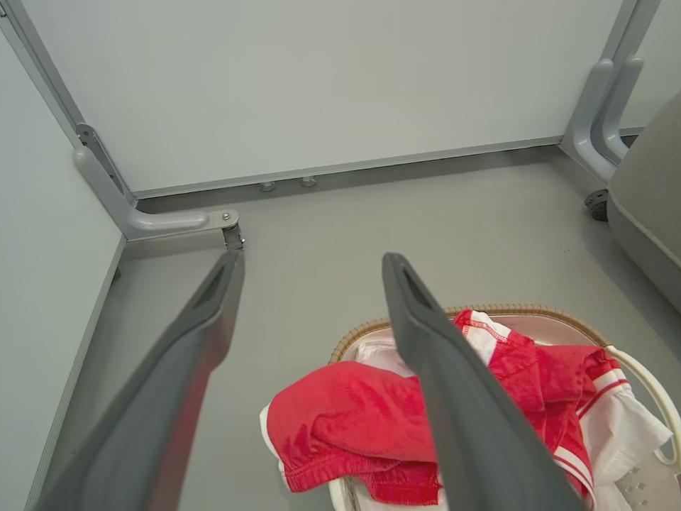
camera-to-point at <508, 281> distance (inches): 24
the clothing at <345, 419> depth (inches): 12
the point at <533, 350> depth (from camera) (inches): 14
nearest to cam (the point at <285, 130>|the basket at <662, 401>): basket at <662, 401>
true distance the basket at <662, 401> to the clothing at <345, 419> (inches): 11
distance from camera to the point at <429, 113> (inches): 27
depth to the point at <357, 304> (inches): 23
